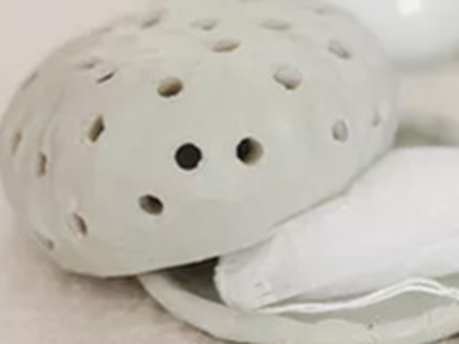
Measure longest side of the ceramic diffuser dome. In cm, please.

roughly 10.9 cm

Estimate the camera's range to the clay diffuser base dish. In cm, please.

roughly 66.8 cm

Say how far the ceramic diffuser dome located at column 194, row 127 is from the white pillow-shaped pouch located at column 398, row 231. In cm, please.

roughly 6.3 cm

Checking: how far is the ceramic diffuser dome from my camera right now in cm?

roughly 65.8 cm

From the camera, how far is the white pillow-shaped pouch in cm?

roughly 67.4 cm

